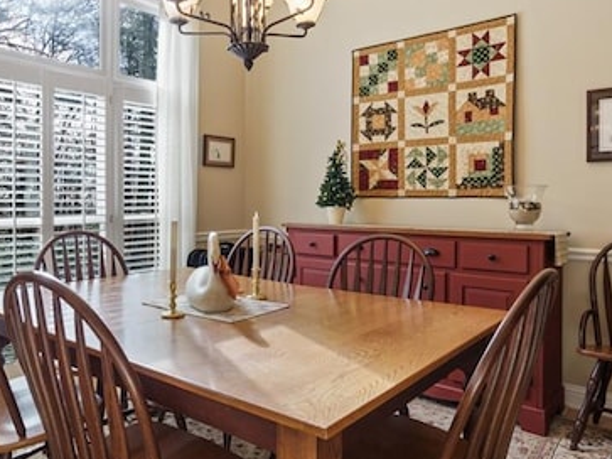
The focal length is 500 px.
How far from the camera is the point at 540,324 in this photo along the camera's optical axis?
126 centimetres

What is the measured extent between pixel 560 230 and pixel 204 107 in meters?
2.63

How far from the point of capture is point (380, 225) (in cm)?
352

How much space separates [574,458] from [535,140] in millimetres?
1671

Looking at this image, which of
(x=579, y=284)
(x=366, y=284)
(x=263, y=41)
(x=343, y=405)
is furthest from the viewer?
(x=579, y=284)

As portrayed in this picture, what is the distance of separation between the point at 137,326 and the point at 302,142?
106 inches

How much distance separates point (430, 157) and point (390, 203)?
415mm

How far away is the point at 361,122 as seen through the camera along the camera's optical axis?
12.0ft

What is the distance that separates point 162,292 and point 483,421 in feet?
4.36

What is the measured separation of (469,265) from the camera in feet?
9.17

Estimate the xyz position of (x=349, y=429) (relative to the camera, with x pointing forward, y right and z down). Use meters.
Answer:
(1.14, 0.09, 0.44)

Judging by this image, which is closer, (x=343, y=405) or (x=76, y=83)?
(x=343, y=405)

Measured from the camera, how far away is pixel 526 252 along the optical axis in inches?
104

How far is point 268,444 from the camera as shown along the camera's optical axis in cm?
110

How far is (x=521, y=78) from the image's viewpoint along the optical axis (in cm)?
308

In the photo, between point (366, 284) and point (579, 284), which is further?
point (579, 284)

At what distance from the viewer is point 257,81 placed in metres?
4.22

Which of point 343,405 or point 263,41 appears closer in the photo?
point 343,405

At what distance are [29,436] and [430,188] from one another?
2.71m

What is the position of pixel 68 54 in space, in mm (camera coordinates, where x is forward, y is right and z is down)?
(3001, -1528, -1121)

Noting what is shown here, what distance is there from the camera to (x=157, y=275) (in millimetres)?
2453

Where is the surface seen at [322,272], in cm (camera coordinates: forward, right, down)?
(328, 9, 27)

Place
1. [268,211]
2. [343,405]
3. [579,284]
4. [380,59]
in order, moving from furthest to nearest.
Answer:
[268,211] > [380,59] > [579,284] > [343,405]
